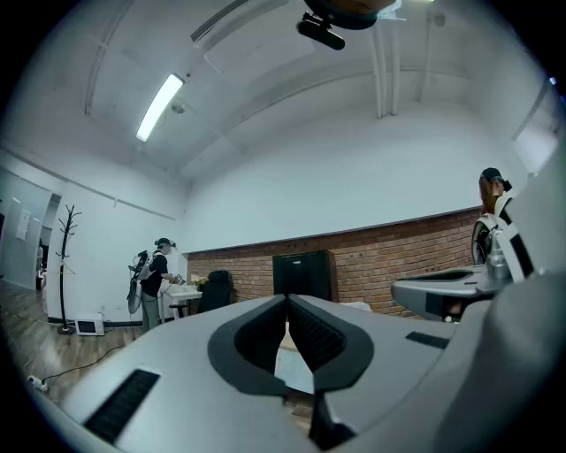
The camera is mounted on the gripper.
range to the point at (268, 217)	154.0 centimeters.
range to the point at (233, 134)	185.1 centimeters.
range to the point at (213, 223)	202.6 centimeters.
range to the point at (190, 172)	252.8 centimeters.
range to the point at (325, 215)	124.1 centimeters.
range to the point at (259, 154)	190.5 centimeters.
